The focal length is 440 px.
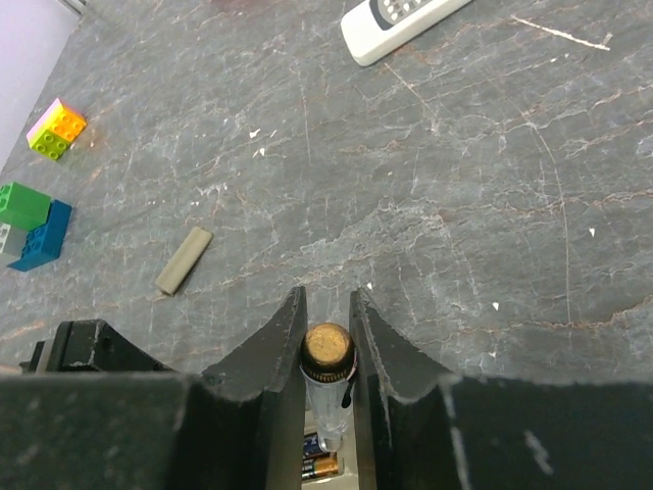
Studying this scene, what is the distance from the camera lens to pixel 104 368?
17.8cm

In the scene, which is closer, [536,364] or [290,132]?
[536,364]

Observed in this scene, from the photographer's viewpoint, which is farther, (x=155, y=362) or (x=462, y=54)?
(x=462, y=54)

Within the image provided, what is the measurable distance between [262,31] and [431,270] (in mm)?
313

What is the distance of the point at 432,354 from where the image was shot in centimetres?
22.5

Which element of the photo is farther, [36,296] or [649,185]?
[36,296]

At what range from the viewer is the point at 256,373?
0.260ft

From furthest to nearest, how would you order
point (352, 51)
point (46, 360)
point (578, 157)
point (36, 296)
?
point (36, 296) → point (352, 51) → point (578, 157) → point (46, 360)

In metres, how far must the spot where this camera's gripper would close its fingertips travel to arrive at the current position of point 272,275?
0.16

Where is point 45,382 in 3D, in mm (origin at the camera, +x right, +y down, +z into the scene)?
(-22, 11, 35)

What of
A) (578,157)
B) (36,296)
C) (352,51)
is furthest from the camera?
(36,296)

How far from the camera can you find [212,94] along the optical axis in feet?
1.41

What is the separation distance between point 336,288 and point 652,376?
16.1cm

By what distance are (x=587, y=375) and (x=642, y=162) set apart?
10.6 centimetres

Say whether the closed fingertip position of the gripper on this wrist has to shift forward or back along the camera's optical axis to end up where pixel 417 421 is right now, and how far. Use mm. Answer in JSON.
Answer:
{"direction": "back", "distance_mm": 105}

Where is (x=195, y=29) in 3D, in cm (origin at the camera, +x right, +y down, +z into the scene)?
(-14.9, -24.6, 50.3)

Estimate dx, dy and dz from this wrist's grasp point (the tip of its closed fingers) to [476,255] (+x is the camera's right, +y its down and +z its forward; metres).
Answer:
(0.079, -0.012, 0.083)

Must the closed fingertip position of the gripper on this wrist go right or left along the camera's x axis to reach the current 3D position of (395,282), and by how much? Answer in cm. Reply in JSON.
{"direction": "right", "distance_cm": 3.8}

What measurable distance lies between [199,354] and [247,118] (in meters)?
0.20

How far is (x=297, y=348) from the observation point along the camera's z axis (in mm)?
100

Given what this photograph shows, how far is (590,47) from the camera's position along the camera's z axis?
245 mm

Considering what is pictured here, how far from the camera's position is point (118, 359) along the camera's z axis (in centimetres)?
18.8

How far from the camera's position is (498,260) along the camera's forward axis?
8.89 inches

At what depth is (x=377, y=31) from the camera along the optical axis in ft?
1.05

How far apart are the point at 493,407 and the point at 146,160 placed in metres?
0.47

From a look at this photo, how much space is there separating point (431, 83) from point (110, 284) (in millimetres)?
315

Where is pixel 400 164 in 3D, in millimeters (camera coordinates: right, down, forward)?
(47, -51, 282)
